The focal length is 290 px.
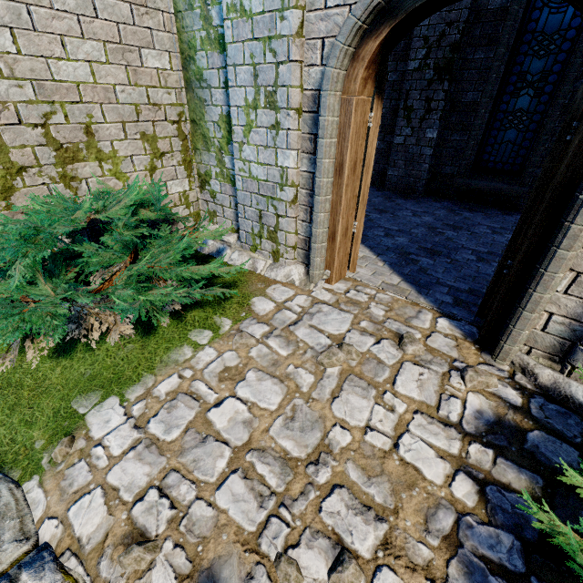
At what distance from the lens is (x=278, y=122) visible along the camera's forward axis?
308 cm

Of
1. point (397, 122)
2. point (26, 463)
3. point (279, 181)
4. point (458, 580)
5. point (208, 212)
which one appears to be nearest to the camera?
point (458, 580)

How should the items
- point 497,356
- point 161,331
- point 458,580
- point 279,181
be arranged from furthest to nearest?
point 279,181 → point 161,331 → point 497,356 → point 458,580

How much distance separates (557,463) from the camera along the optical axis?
198 centimetres

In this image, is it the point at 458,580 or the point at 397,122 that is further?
the point at 397,122

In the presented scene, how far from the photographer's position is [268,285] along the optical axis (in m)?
3.77

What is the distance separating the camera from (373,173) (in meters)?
8.32

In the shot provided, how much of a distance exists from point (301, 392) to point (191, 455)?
0.97 m

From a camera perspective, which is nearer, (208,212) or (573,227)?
(573,227)

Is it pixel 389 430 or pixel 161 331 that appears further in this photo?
pixel 161 331

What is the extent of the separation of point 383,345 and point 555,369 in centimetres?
141

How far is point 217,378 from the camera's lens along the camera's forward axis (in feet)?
8.81

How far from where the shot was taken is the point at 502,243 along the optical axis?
199 inches

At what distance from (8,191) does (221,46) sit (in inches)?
110

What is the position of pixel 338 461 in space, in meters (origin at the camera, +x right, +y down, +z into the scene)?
(0.34, 1.23, 2.11)

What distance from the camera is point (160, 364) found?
281 cm

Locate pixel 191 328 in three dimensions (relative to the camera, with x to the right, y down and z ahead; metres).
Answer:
(-1.08, 0.40, 3.16)

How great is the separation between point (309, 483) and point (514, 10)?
324 inches

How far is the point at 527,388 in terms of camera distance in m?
2.46

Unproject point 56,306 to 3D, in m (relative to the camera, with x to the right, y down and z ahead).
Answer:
(-1.73, 0.11, 2.15)

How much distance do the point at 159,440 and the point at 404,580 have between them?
1820 millimetres

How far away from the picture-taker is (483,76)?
6.11 m

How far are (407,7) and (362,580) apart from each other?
3817mm
